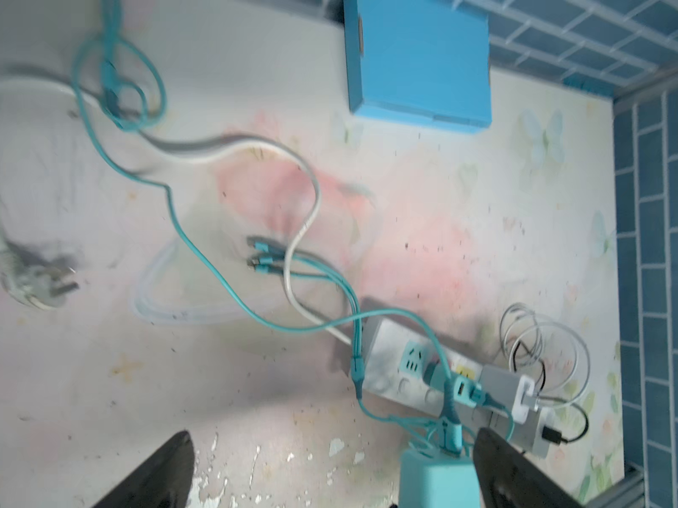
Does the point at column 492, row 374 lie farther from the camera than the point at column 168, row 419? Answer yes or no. yes
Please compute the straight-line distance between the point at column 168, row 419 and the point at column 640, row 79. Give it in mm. roughly 848 mm
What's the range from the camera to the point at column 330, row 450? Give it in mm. roughly 311 mm
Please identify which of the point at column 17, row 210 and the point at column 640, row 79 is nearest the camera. the point at column 17, row 210
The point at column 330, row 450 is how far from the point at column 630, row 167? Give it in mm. roughly 743 mm
